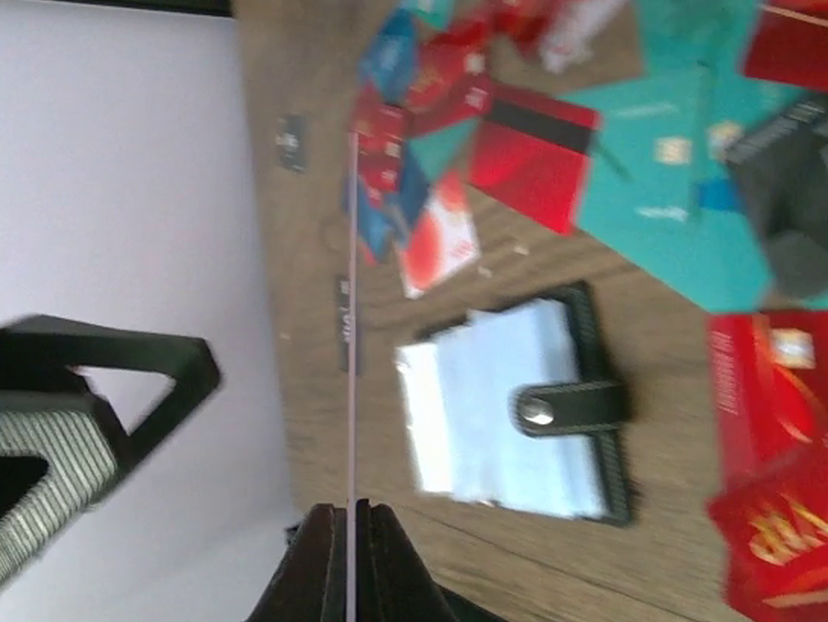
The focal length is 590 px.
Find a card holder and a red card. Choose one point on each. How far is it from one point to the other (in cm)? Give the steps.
Card holder: pixel (593, 406), depth ≈ 23.3 cm
Red card: pixel (532, 160), depth ≈ 27.9 cm
Offset across the image ≈ 11.0 cm
Depth offset = 27.9 − 23.3 = 4.6 cm
Distance = √(offset across the image² + depth offset²) = √(11.0² + 4.6²) = 11.9 cm
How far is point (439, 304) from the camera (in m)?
0.370
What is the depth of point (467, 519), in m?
0.365
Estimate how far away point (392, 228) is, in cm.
41.8
